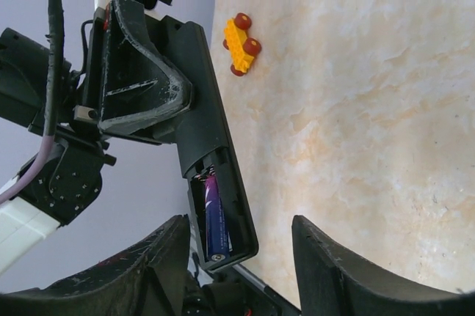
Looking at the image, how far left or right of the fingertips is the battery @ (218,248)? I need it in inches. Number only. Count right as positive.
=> -0.4
